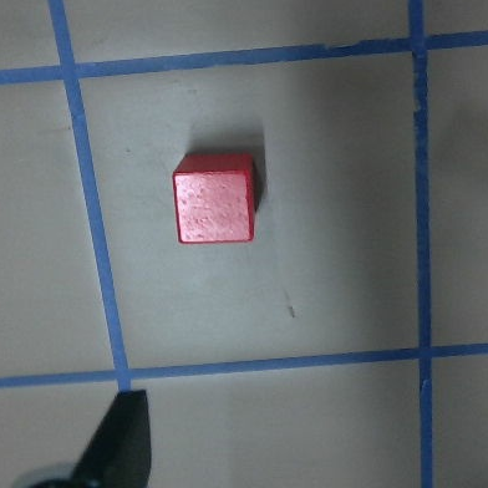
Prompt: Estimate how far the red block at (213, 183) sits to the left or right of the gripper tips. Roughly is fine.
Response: 5 centimetres left

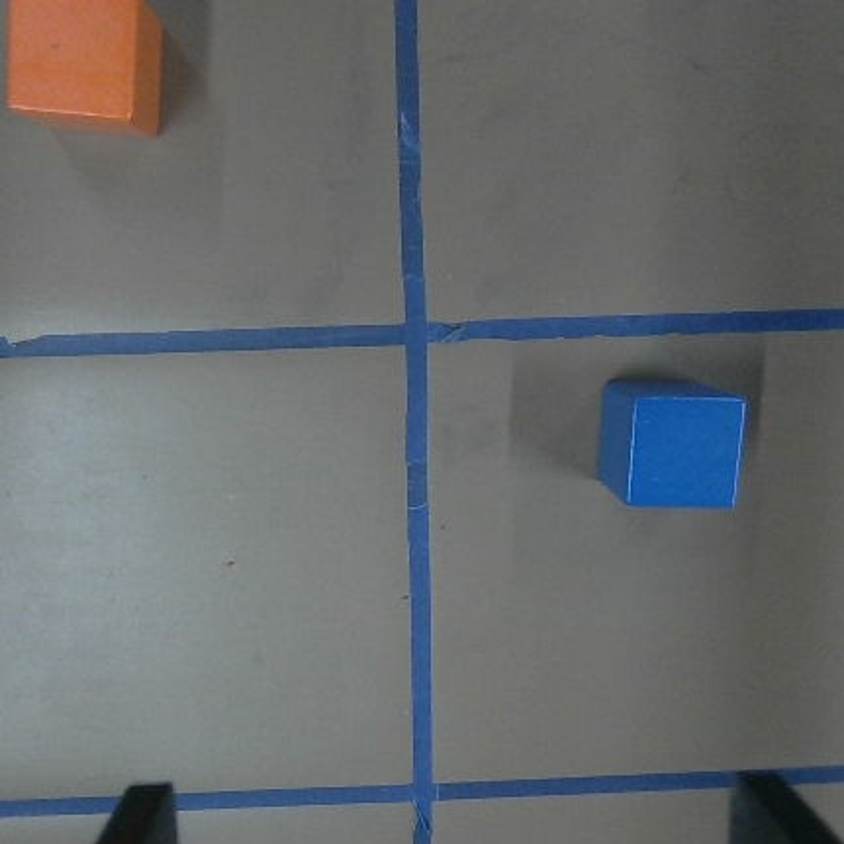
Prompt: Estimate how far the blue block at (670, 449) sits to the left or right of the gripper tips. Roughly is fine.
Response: 11 centimetres right

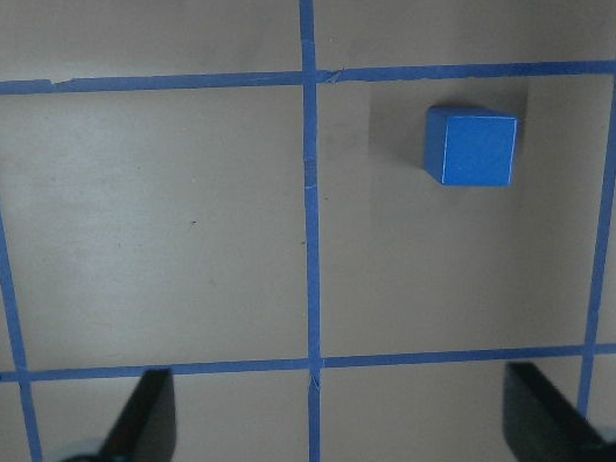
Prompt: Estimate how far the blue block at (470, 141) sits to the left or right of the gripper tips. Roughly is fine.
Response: 11 centimetres right

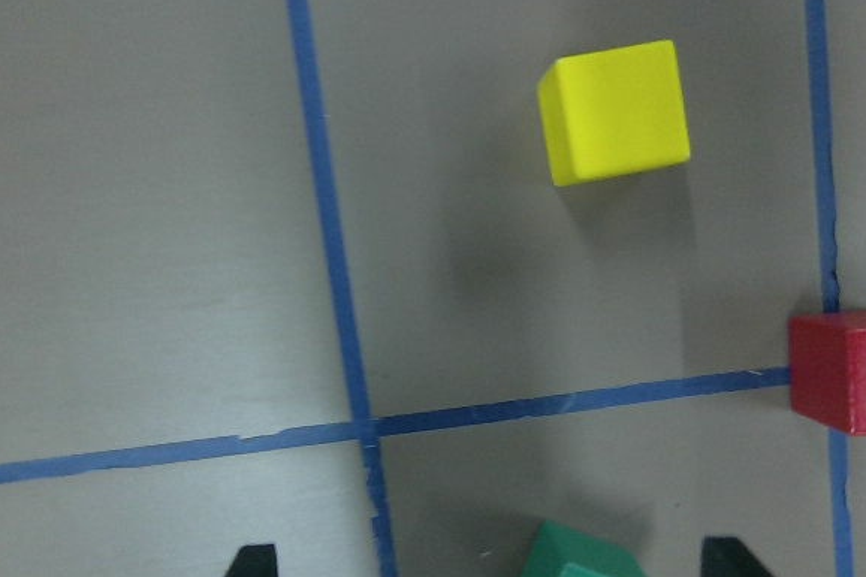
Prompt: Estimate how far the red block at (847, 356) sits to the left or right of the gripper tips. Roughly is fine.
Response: 21 centimetres right

